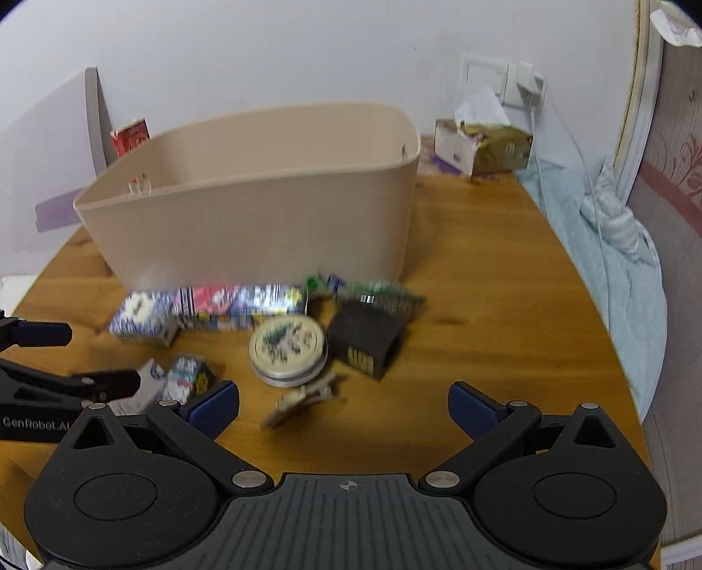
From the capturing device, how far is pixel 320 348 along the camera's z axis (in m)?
0.21

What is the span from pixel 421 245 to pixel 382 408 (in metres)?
0.18

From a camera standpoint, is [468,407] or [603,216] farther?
[603,216]

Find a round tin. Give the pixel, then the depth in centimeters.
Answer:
(288, 346), 21.5 centimeters

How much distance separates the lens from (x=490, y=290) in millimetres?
274

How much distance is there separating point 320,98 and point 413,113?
180 millimetres

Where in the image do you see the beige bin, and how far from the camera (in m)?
[263, 219], 0.196 m

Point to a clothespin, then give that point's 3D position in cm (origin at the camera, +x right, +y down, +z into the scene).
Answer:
(303, 401), at (-3.0, 5.9, 20.2)

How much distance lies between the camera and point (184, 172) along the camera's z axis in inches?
14.11

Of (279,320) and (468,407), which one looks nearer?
(468,407)

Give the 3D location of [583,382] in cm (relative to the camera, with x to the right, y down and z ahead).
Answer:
(18.1, 5.7, 20.3)

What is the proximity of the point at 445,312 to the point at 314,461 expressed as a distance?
6.02 inches

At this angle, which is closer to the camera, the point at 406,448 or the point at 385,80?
the point at 406,448

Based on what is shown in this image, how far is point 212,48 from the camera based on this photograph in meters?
0.44

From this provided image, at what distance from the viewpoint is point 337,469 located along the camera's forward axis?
0.18m

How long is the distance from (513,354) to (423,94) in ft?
1.70

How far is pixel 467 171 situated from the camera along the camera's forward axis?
0.43 metres

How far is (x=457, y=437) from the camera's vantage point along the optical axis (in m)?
0.19

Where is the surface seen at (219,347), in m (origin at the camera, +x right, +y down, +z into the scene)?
(-0.103, 0.030, 0.242)

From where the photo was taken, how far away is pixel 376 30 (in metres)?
0.42
